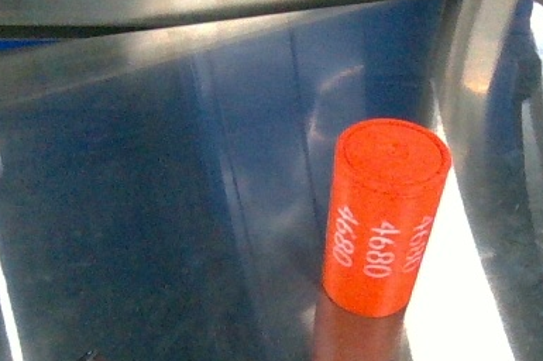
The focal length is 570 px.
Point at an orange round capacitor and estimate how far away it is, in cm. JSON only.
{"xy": [392, 164], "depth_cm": 24.1}
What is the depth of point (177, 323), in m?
0.280
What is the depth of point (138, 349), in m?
0.268
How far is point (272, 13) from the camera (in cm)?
54.7
